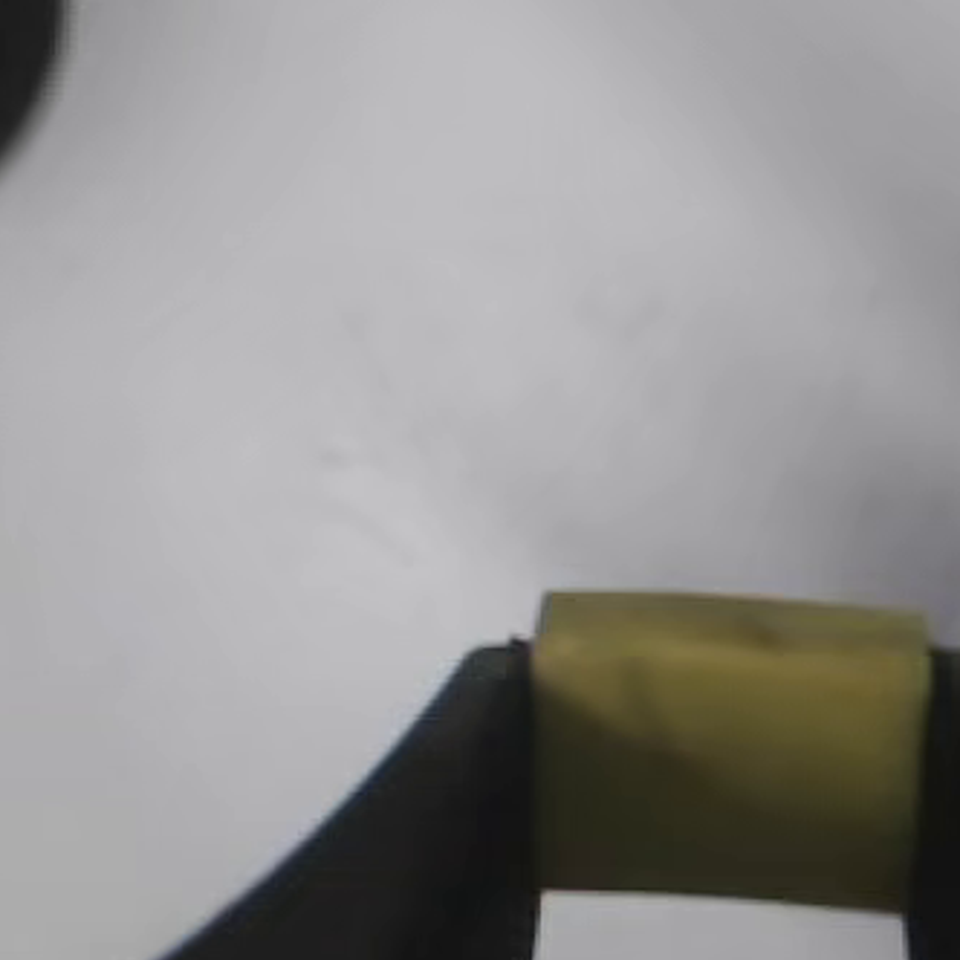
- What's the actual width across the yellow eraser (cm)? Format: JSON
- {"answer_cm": 2.9}
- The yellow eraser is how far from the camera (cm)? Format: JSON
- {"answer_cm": 10.8}
